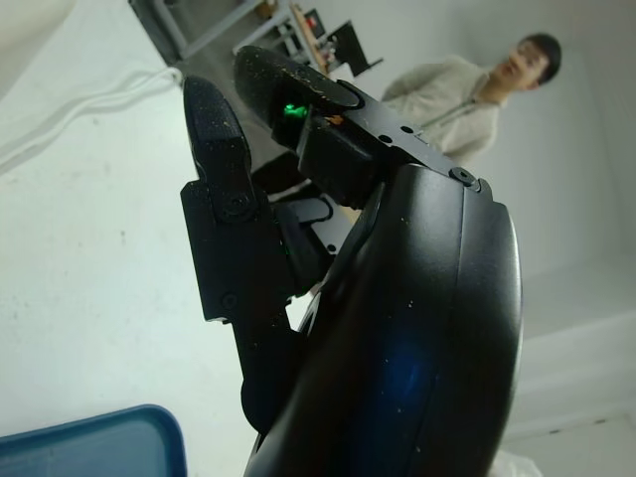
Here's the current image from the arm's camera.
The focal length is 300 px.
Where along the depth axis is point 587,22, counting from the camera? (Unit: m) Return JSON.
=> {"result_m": 2.24}
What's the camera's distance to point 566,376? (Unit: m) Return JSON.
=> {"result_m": 2.47}
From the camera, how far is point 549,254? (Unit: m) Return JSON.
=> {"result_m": 2.75}
